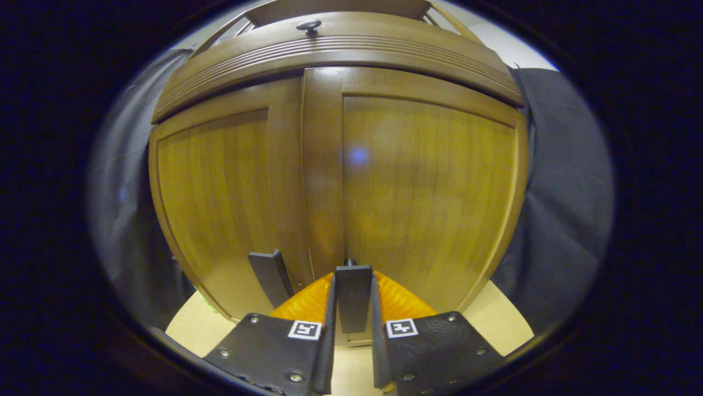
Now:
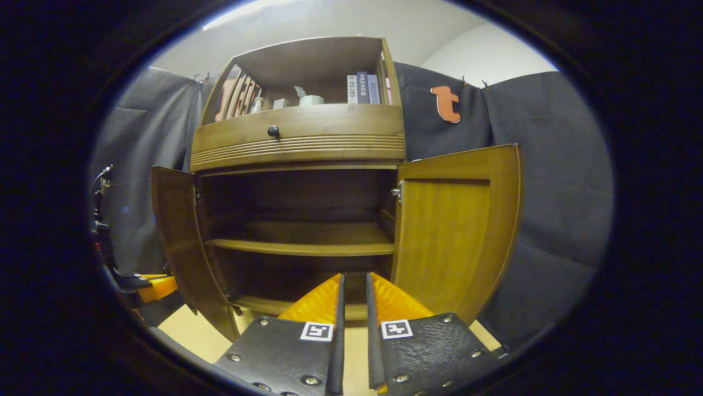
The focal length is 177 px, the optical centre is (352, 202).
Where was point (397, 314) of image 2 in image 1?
on the gripper
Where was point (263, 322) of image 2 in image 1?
on the gripper
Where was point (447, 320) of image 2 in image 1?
on the gripper
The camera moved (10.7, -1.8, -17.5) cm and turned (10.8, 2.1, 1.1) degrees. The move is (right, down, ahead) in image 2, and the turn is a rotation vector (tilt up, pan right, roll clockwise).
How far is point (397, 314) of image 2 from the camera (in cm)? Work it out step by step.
Match in image 1: it moves with the camera, so can't triangulate
Depth ≈ 7.9 cm
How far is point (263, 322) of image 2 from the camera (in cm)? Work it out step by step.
Match in image 1: it moves with the camera, so can't triangulate
Depth ≈ 6.0 cm
